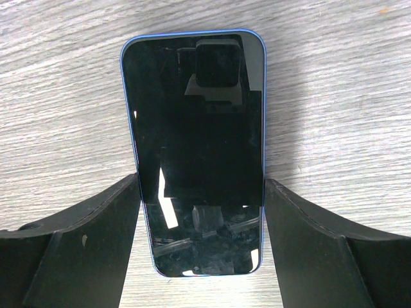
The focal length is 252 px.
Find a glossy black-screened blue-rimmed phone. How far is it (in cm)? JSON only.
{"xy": [192, 116], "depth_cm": 12.9}
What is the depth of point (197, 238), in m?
0.152
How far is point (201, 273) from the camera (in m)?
0.160
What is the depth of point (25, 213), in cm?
19.4
